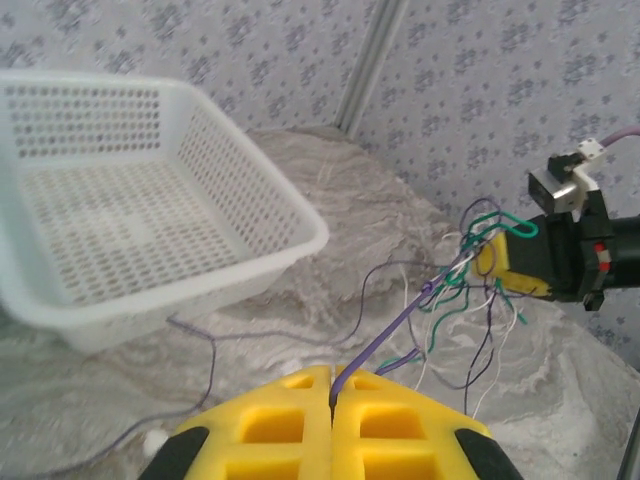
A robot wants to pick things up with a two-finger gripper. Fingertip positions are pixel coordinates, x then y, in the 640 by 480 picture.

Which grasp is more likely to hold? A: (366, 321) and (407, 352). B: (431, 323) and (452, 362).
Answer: A

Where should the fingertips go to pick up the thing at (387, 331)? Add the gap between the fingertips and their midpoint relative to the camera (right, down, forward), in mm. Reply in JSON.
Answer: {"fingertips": [[372, 324], [402, 348]], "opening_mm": 26, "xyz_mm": [44, 68, 280]}

